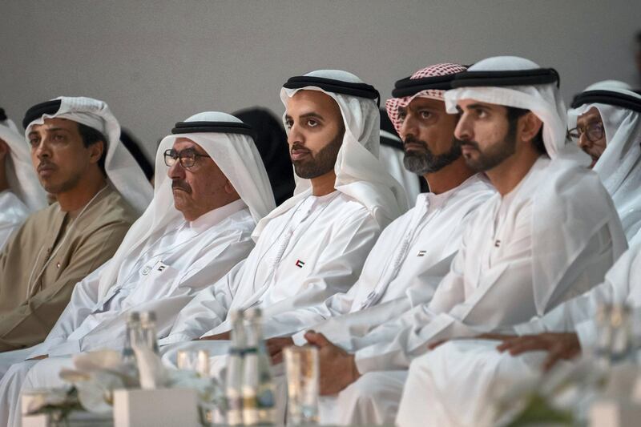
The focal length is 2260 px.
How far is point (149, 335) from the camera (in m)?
6.240
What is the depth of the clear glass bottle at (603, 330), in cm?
487.7
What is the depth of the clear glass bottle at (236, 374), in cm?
563.2
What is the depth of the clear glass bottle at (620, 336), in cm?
483.7
